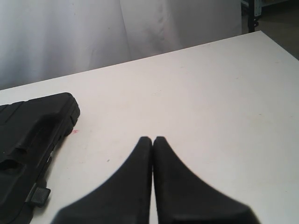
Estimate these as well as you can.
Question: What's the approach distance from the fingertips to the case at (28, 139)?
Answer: 25.4 cm

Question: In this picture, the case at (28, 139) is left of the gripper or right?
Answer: left

